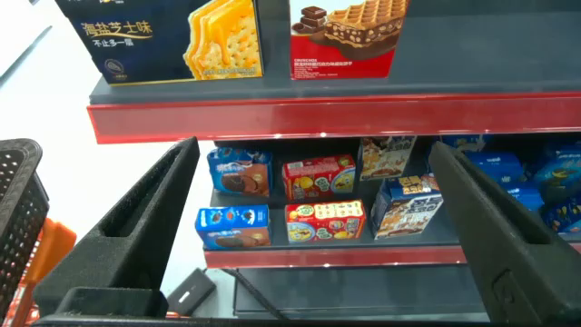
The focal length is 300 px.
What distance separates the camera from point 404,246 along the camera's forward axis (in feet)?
1.909

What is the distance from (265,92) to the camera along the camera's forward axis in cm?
28.1

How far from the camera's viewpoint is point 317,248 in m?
0.582

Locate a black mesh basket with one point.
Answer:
[16,209]
